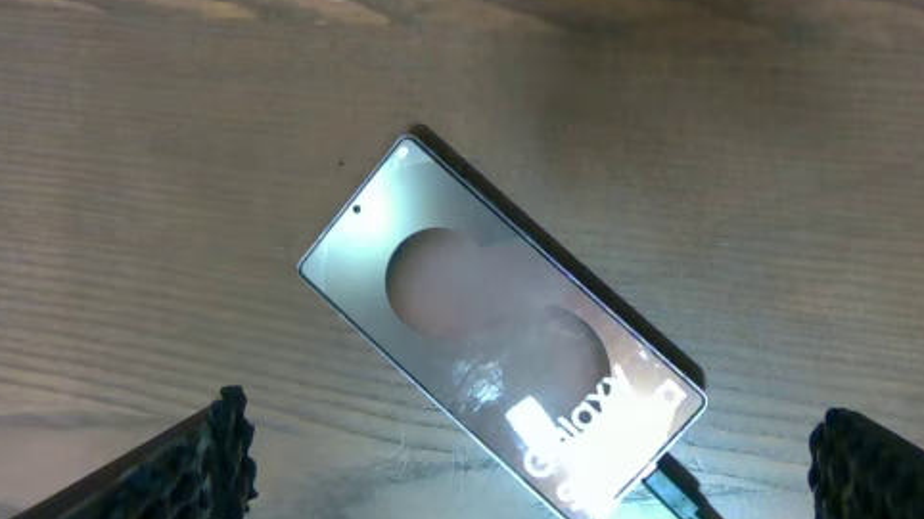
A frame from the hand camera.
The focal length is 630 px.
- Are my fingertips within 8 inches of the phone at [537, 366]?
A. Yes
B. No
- A.
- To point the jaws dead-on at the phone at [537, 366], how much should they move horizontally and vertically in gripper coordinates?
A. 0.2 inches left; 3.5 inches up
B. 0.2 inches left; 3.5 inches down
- B.
